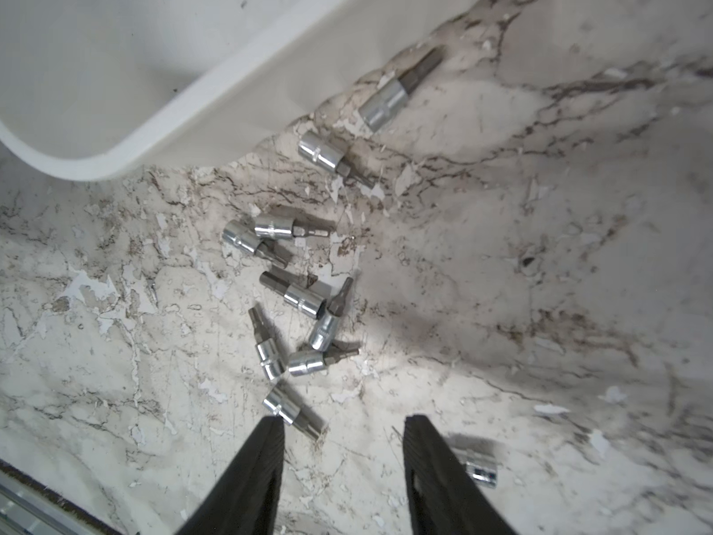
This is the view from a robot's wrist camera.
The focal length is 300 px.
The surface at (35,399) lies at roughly 205 mm from the camera.
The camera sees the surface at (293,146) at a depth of 132 mm.
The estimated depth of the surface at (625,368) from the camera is 119 mm.
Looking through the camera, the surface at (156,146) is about 73 mm away.
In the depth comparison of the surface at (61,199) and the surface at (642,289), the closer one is the surface at (642,289).
